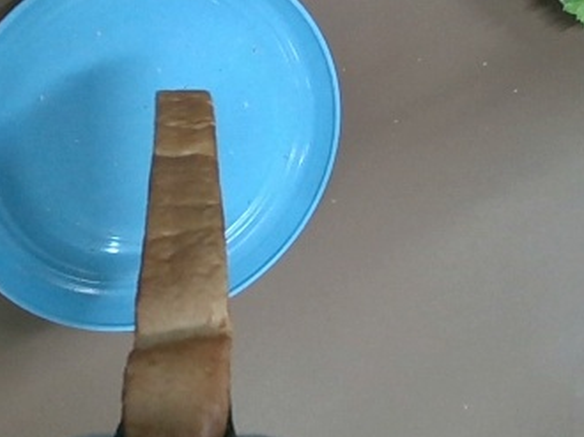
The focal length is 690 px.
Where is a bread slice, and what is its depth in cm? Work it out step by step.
Position in the image: (177, 370)
Edges: (137, 326), (229, 329)
Size in the image = sqrt((229 - 137)**2 + (329 - 326)**2) = 92 px
Actual size ~ 1.8 cm
Depth = focal length * actual size / size in the image = 690 * 1.8 / 92 = 13.5 cm
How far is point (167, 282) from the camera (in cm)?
14.4
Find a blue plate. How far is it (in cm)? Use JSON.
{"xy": [48, 135], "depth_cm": 32.2}
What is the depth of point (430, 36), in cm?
40.2
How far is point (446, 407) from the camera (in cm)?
55.4
